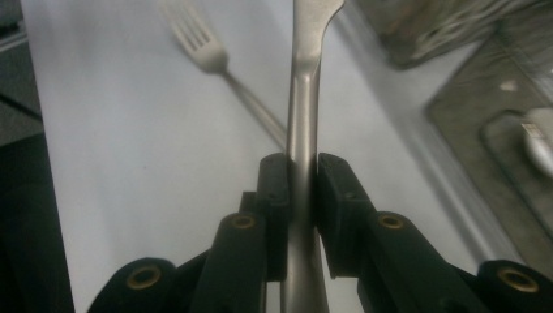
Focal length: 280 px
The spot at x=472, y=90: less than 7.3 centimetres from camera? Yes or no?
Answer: No
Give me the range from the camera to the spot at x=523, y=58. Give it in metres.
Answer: About 0.113 metres
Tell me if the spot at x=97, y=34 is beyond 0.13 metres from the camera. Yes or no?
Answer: Yes
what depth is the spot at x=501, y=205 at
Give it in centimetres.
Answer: About 15.7 centimetres
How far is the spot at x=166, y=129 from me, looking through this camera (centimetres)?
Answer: About 19.8 centimetres
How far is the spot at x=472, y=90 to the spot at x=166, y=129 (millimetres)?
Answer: About 185 millimetres
